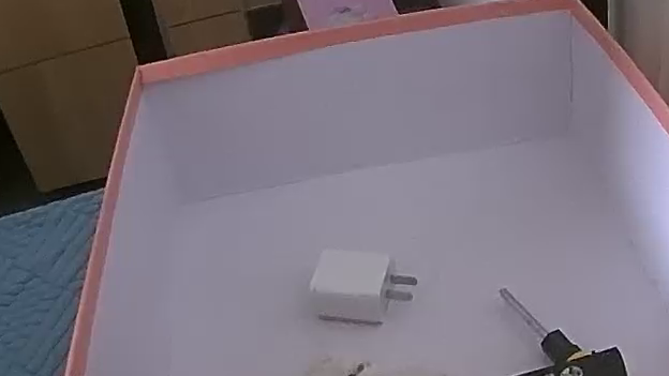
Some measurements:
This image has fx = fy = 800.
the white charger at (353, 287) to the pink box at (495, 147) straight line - 18.5 cm.
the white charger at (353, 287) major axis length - 6.1 cm.
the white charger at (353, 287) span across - 4.1 cm.
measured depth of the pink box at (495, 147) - 57.5 cm.
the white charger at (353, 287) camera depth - 45.9 cm.
